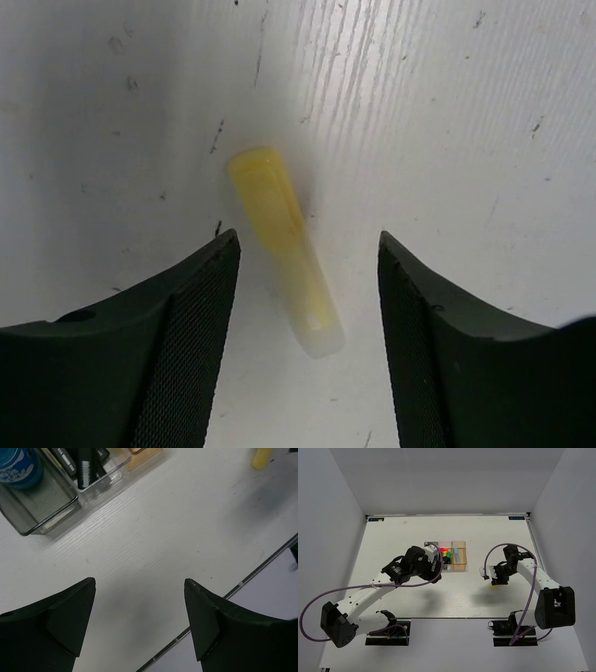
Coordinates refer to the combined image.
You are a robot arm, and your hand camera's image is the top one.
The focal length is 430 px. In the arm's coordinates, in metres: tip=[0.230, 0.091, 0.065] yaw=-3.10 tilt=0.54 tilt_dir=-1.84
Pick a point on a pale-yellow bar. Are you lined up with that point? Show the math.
Pale-yellow bar: pixel (286, 252)
Where the gripper would land: (290, 189)
Offset right in the picture ≈ -0.002 m
Offset up in the picture ≈ -0.034 m
Picture right, in the arm's axes = (cos(yaw), sin(yaw)) = (cos(-3.10), sin(-3.10)) = (-0.999, -0.042)
Picture up, in the arm's axes = (-sin(yaw), cos(yaw)) = (0.042, -0.999)
Move = offset right × picture right + offset up × picture up = -0.002 × (-0.999, -0.042) + (-0.034) × (0.042, -0.999) = (0.001, 0.034) m
New position = tip + move = (0.230, 0.091) + (0.001, 0.034) = (0.231, 0.125) m
Length of the move = √(0.001² + 0.034²) = 0.034 m
Lined up (within 0.02 m)? 0.034 ≥ 0.02, so no
